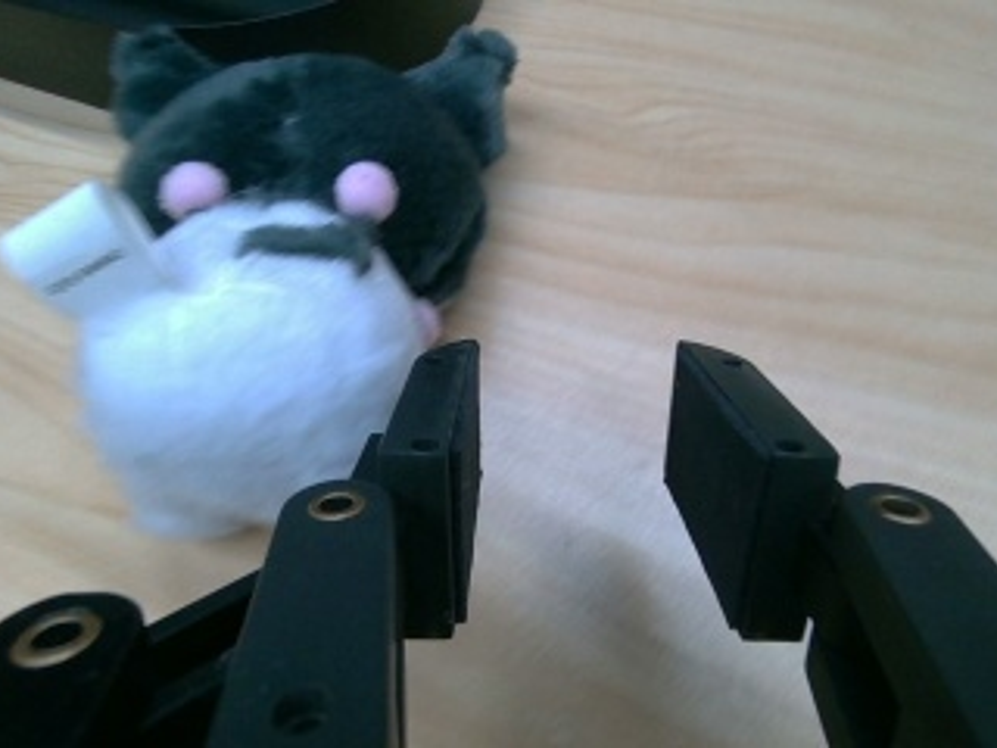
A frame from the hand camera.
Of the two ends of the x-interval covering the upright-hanging furry keychain at (x=250, y=275) and the white tag at (x=76, y=254), which, right or left, is set by the upright-hanging furry keychain at (x=250, y=275)?
a: left
b: right
Answer: b
Where, right or left, would the upright-hanging furry keychain at (x=250, y=275) be in a top-bottom flipped copy of the picture?
a: left
b: right
Answer: a
Taking x to grow rightward, would the offset dx = x_centre - x_object for the white tag at (x=76, y=254) be positive or negative?
a: negative
b: positive
Answer: b
